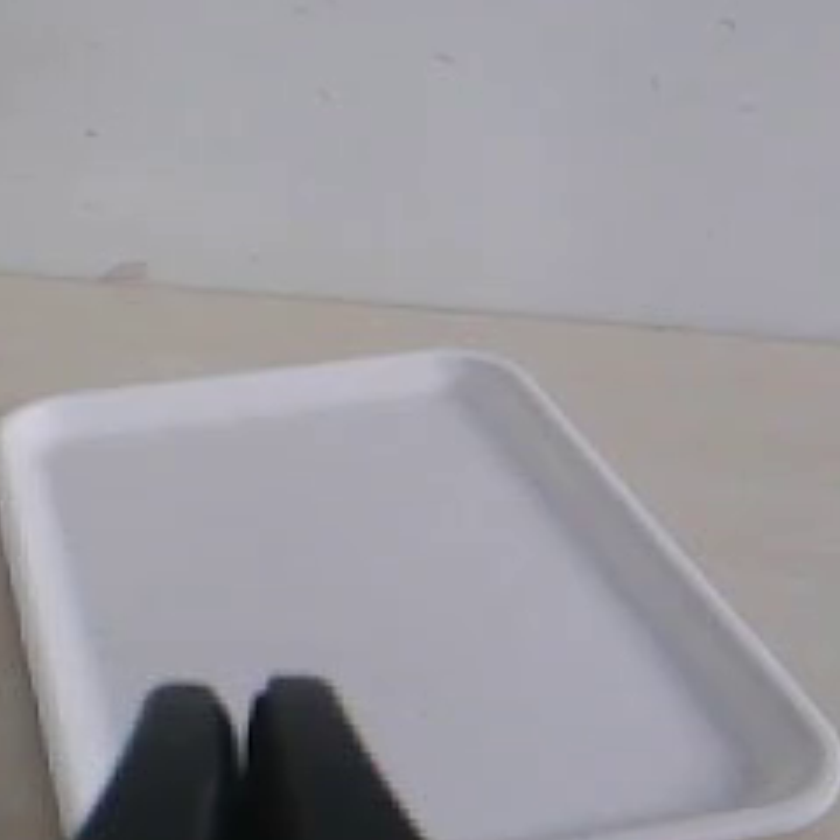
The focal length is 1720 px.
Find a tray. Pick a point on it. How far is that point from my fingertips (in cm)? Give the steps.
Where the fingertips would meet: at (243, 801), depth ≈ 12.0 cm
Tray: at (404, 530), depth ≈ 55.9 cm
Forward = object depth − fingertip depth = 55.9 − 12.0 = 43.9 cm
Right of the fingertips ≈ 5.0 cm
Down from the fingertips ≈ 2.9 cm
Straight-line distance = √(forward² + right² + down²) = √(43.9² + 5.0² + 2.9²) = 44.3 cm
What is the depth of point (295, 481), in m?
0.589
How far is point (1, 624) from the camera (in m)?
0.515
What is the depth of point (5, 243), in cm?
74.7
